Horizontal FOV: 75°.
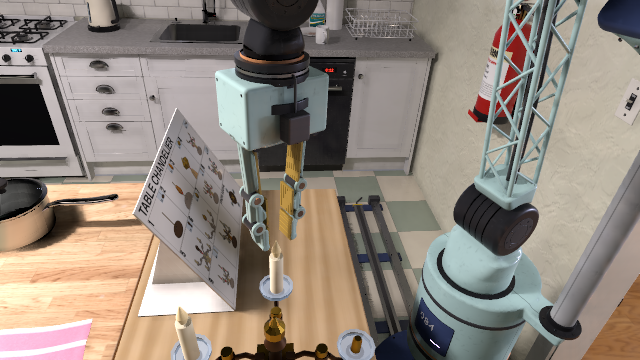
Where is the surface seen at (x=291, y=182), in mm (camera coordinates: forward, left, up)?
(607, 42, -4)

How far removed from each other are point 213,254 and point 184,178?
0.178 metres

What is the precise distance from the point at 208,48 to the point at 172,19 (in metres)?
0.690

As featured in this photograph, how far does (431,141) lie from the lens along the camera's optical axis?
2672mm

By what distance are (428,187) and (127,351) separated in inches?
88.72

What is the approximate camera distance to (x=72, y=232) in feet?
3.440

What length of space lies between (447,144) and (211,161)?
170.2 centimetres

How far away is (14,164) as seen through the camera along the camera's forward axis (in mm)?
2638

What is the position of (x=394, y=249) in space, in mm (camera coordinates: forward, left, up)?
(2321, -415, -387)

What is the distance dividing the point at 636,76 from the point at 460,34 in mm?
1180

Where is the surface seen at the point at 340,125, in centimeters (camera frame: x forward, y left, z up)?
(273.6, -13.5, 35.8)

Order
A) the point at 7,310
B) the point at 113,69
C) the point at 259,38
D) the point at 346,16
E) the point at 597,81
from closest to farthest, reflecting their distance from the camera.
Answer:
the point at 259,38 → the point at 7,310 → the point at 597,81 → the point at 113,69 → the point at 346,16

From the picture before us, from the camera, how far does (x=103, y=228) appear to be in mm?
1066

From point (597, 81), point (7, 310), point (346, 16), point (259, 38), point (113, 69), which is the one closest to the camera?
point (259, 38)

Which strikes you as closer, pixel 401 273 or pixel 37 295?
pixel 37 295

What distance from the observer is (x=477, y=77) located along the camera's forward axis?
6.787ft

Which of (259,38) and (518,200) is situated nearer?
(259,38)

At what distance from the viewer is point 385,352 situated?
1540 mm

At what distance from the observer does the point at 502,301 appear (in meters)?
1.002

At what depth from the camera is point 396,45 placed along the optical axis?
8.417 ft

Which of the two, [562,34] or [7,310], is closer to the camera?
[7,310]

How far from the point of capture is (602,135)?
130.1 centimetres

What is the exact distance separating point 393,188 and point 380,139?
350 millimetres
